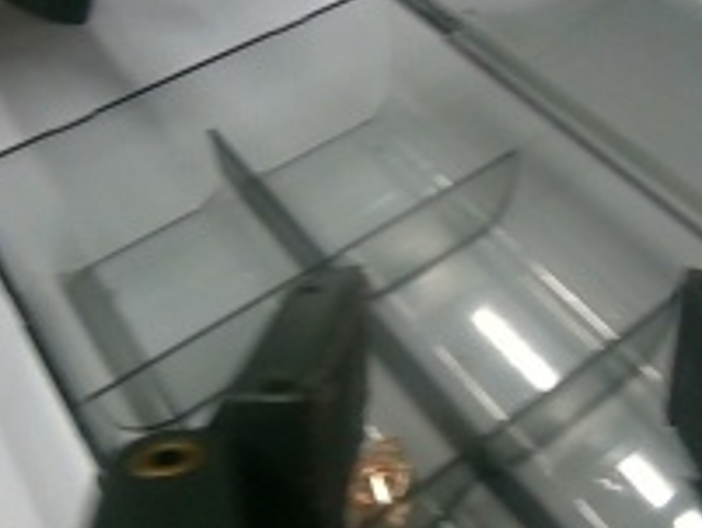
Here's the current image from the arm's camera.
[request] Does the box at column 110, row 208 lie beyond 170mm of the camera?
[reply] Yes.
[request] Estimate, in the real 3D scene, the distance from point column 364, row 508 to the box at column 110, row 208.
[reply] 111mm.
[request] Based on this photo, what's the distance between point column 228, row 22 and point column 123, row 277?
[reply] 120mm.
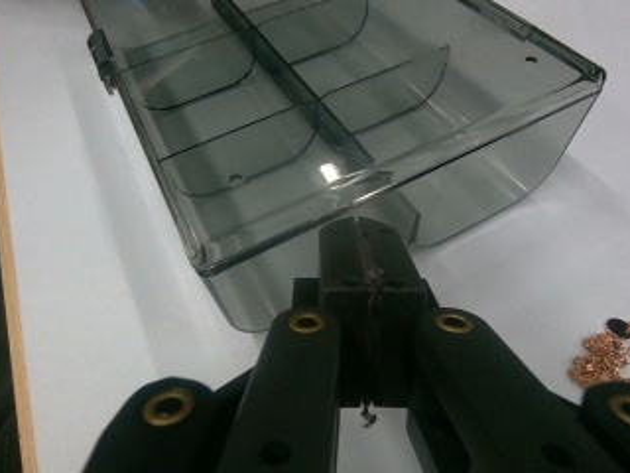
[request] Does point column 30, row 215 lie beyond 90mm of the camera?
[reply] Yes.
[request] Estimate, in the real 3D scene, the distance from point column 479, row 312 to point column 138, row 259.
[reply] 116mm.
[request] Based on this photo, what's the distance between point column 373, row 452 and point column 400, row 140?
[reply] 115mm.
